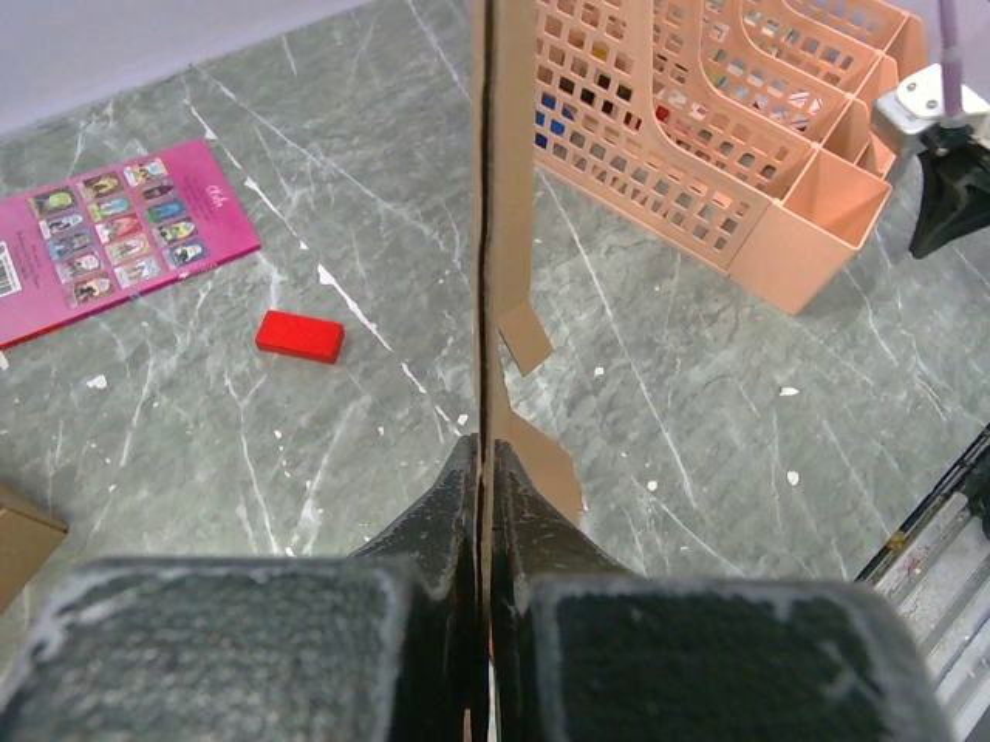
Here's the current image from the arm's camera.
<question>Estimate the physical length of the small red block from the picture. Answer in centimeters. Number only.</question>
<answer>5.9</answer>
<question>Report the depth value at the paper box seen at (33, 534). Answer in centimeters. Number only.</question>
<answer>34.9</answer>
